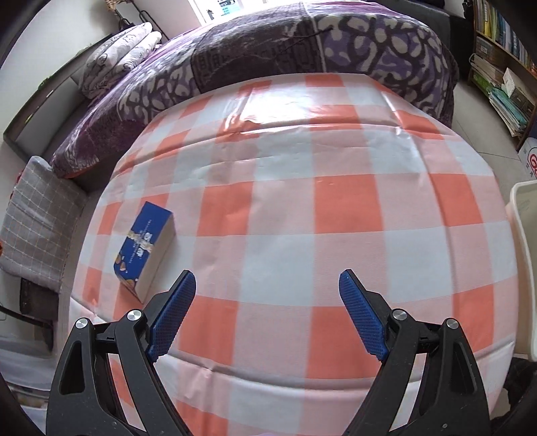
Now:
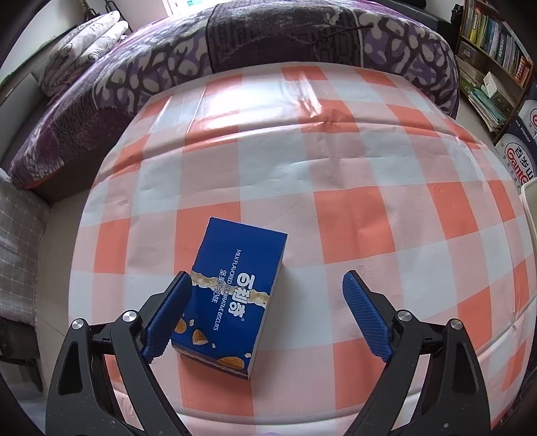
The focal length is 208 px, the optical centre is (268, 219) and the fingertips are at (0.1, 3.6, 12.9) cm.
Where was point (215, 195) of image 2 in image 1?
[159, 189]
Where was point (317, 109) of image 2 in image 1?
[234, 123]
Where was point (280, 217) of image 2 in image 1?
[183, 203]
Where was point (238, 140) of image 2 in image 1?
[179, 152]
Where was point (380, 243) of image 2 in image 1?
[236, 226]
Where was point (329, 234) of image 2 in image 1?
[205, 216]
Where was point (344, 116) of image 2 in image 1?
[252, 125]
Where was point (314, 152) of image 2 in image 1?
[216, 158]
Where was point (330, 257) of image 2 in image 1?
[201, 232]
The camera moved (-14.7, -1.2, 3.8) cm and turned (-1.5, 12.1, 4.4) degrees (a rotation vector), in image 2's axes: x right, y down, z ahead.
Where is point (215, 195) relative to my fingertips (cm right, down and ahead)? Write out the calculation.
In image 1: (159, 189)
Lens distortion: too large to triangulate
Estimated depth ≈ 16.5 cm
Right of the camera ≈ -4.4 cm
Down from the camera ≈ -1.9 cm
From the fingertips = (right, down, depth) − fingertips = (-4.4, -1.9, 16.5) − (0.1, 3.6, 12.9) = (-4.5, -5.5, 3.6) cm
If I closed now, would that point be between the fingertips? no
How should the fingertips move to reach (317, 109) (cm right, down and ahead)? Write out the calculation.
In image 1: (234, 123)
Lens distortion: too large to triangulate
Estimated depth ≈ 18.4 cm
Right of the camera ≈ 4.9 cm
Down from the camera ≈ -11.0 cm
From the fingertips = (right, down, depth) − fingertips = (4.9, -11.0, 18.4) − (0.1, 3.6, 12.9) = (4.8, -14.6, 5.5) cm
If I closed now, would that point be between the fingertips? no
